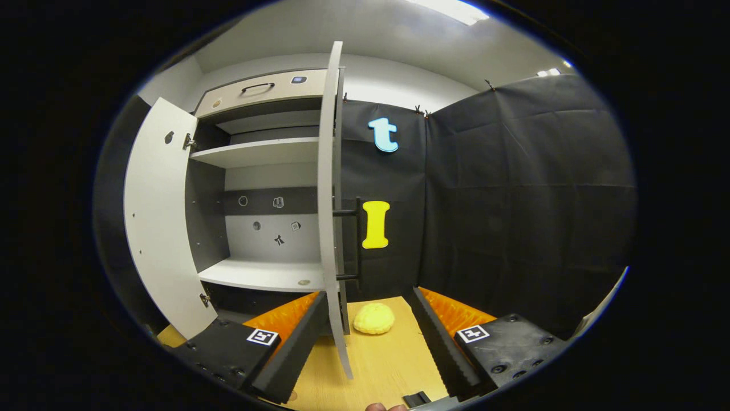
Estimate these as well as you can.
The camera sees point 459,322 at a depth of 77 mm.
The camera sees point 400,136 at a depth of 1140 mm.
The camera sees point 365,226 at a depth of 1087 mm.
The camera sees point 352,233 at a depth of 1072 mm.
The camera sees point 486,119 at a depth of 709 mm.
The camera sees point 378,129 at a depth of 1085 mm.
